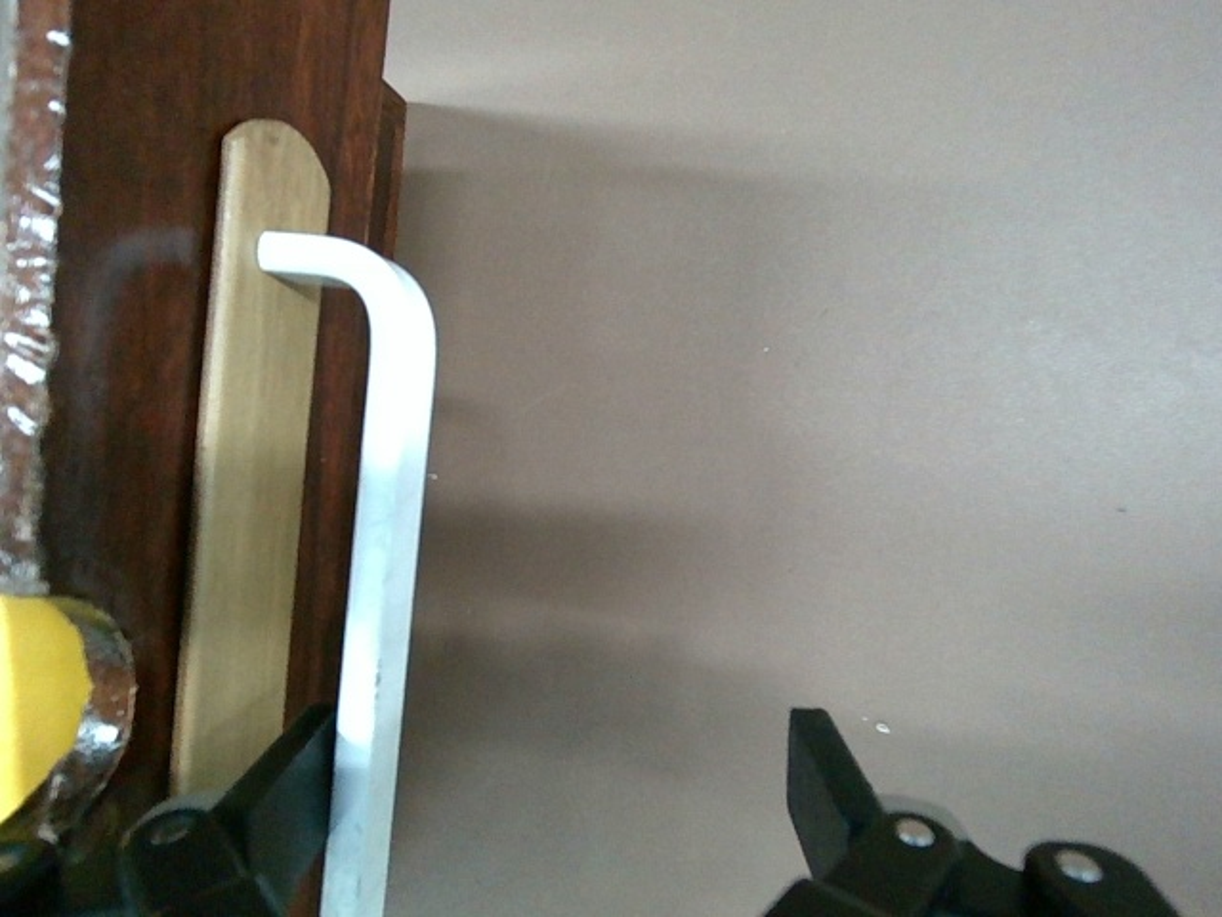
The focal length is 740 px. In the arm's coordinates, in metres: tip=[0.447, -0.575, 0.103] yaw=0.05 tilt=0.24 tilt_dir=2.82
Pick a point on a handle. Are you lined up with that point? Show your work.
Handle: pixel (384, 554)
Where the gripper would land: (659, 633)
Error right in the image ≈ -0.022 m
Error up in the image ≈ 0.047 m
Image right, in the arm's axes = (cos(yaw), sin(yaw)) = (cos(0.05), sin(0.05)) = (0.999, 0.050)
Image up, in the arm's axes = (-sin(yaw), cos(yaw)) = (-0.050, 0.999)
Move = error right × image right + error up × image up = -0.022 × (0.999, 0.050) + 0.047 × (-0.050, 0.999) = (-0.024, 0.046) m
New position = tip + move = (0.447, -0.575) + (-0.024, 0.046) = (0.423, -0.529) m
Distance to move = √((-0.024)² + 0.046²) = 0.052 m
Lined up (within 0.02 m)? 0.052 ≥ 0.02, so no
